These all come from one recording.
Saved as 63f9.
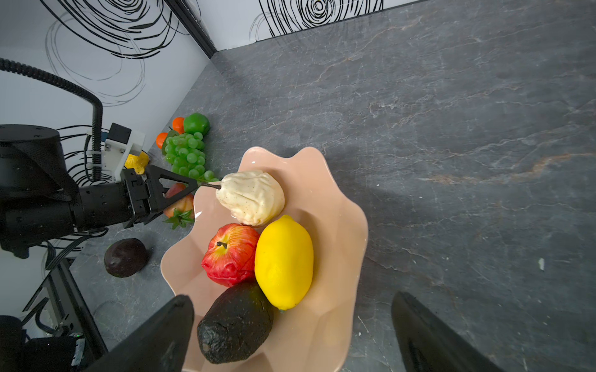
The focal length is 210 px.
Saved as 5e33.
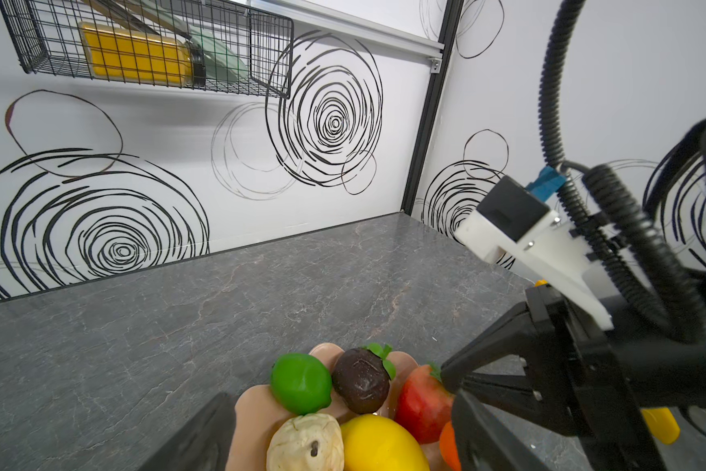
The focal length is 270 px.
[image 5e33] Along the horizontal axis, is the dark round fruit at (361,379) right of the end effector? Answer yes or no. Yes
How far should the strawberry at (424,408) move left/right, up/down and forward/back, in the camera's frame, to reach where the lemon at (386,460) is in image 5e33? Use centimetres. Left: 3.9 centimetres; down: 2.8 centimetres; back: 2.4 centimetres
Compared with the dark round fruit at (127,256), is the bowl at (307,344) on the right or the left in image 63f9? Right
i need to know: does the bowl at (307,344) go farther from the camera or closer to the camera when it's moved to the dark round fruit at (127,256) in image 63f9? Farther
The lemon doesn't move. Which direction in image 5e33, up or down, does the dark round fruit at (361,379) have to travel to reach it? Down
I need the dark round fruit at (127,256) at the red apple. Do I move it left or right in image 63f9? Right
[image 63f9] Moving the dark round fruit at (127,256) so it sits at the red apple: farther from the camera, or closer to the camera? Closer
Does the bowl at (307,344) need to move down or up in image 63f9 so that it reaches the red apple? Up
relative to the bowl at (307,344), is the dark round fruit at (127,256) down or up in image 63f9 Up
